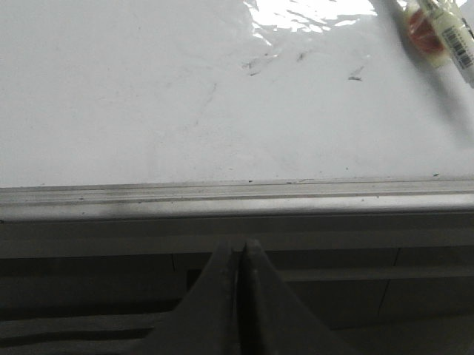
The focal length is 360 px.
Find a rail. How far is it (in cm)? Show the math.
Location: (237, 198)
Edge pixels: (236, 184), (237, 214)
Apparent size = sqrt((237 - 236)^2 + (214 - 184)^2) = 30 px
True size ≈ 1.7 cm
Distance = focal length * true size / apparent size = 360 * 1.7 / 30 = 20.4 cm
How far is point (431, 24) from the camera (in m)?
0.208
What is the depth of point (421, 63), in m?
0.214
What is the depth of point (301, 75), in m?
0.213
